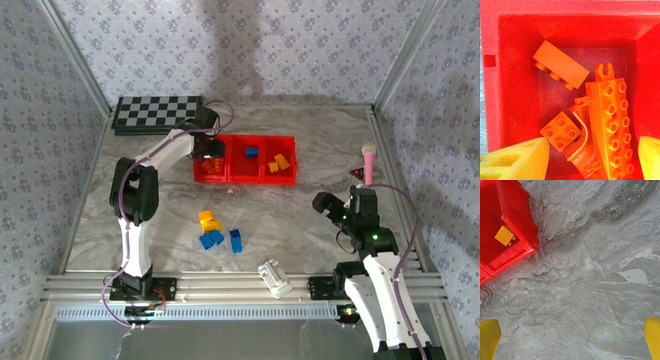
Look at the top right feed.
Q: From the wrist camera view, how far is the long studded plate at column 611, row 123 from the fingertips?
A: 3.3cm
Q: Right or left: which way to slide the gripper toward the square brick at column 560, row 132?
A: left
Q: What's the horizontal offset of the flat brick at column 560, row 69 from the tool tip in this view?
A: left by 2.7cm
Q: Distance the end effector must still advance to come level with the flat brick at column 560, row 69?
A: 4.9cm
